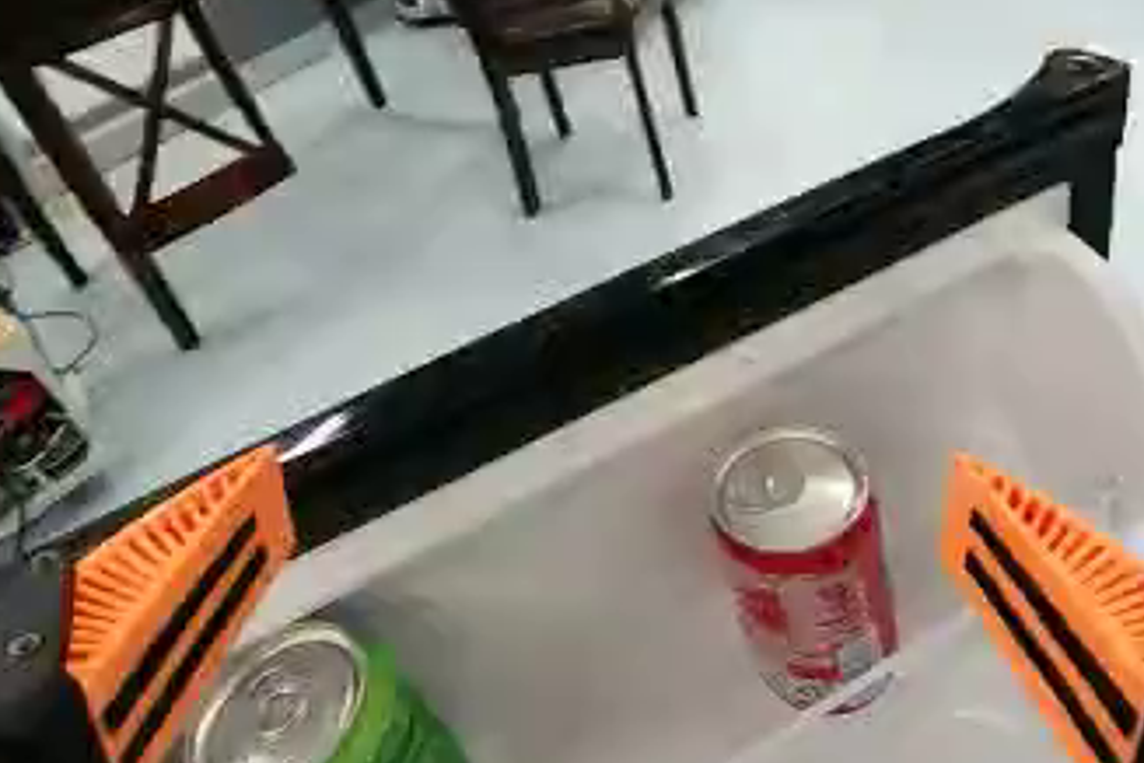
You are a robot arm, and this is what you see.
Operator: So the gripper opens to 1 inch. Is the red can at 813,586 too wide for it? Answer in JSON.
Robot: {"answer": true}
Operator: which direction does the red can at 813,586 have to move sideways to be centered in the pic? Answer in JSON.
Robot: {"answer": "left"}
